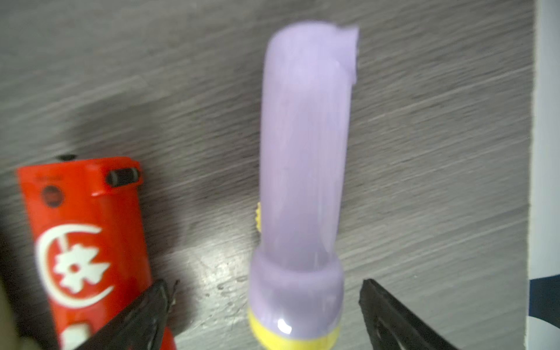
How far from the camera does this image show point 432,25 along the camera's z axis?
10.1 centimetres

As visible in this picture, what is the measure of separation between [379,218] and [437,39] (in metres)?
0.095

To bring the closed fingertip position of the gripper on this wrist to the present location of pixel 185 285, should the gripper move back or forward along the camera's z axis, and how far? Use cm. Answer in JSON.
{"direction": "forward", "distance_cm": 2.2}

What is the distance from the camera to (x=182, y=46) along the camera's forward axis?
0.312 feet

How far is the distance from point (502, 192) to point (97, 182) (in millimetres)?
219

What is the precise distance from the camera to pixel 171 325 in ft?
0.397

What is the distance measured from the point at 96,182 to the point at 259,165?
0.232 ft

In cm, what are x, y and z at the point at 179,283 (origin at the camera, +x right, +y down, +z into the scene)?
(-5.3, 5.9, 11.6)

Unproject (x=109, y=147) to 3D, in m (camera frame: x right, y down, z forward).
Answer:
(-0.083, -0.014, 0.101)

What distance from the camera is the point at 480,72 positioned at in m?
0.107

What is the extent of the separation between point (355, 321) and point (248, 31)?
0.177 m

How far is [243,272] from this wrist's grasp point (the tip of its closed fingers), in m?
0.029

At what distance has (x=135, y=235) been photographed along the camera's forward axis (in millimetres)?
92

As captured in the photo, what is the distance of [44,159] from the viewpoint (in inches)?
3.97

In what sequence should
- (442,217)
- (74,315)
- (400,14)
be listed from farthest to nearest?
(442,217), (400,14), (74,315)

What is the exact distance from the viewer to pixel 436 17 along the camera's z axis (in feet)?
0.330

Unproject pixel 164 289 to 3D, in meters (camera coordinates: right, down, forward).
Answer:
(-0.049, 0.049, 0.091)

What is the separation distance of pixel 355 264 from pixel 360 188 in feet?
0.152

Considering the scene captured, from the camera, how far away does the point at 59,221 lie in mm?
75

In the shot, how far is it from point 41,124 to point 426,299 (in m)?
0.247

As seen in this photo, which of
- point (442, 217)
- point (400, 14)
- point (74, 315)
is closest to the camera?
point (74, 315)

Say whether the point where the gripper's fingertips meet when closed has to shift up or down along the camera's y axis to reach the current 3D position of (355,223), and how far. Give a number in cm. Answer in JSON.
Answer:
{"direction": "up", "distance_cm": 2.4}

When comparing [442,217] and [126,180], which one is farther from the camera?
[442,217]

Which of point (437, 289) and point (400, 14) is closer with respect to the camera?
point (400, 14)

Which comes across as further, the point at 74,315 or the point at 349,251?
the point at 349,251

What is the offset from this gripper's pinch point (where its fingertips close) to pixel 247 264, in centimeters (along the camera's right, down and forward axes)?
(-1.4, -0.1, 2.2)

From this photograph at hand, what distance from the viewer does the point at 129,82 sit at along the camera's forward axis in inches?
3.80
